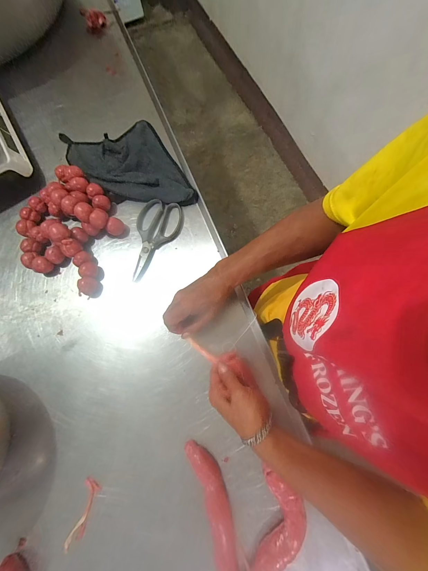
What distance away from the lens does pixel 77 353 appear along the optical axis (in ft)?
1.560

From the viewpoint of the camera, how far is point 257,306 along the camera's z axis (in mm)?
559

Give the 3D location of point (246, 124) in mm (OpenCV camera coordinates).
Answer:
(213, -1060, 1583)

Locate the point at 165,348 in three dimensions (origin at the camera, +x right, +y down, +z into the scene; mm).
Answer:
(-96, 124, 470)

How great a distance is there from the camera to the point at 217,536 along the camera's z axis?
0.375 metres

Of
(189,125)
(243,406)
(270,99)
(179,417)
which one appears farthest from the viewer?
(189,125)

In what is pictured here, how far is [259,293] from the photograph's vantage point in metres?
0.614

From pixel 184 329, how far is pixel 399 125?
3.900 feet

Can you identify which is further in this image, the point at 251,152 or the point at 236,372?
the point at 251,152

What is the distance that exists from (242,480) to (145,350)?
0.279m

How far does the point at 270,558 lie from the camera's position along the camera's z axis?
0.367 metres

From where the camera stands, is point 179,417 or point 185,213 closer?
point 179,417

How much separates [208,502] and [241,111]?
1957 millimetres

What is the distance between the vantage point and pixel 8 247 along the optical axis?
1.760ft

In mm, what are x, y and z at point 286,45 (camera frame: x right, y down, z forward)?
(320, -1059, 1060)

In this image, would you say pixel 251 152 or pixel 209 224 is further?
pixel 251 152

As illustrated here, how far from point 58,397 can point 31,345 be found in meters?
0.117

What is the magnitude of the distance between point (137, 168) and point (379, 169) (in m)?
0.479

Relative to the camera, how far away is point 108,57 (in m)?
0.668

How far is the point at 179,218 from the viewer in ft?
1.757

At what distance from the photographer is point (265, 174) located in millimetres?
1486

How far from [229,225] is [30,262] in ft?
3.479

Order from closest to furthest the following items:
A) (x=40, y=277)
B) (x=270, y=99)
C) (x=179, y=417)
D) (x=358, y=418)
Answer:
(x=358, y=418)
(x=179, y=417)
(x=40, y=277)
(x=270, y=99)
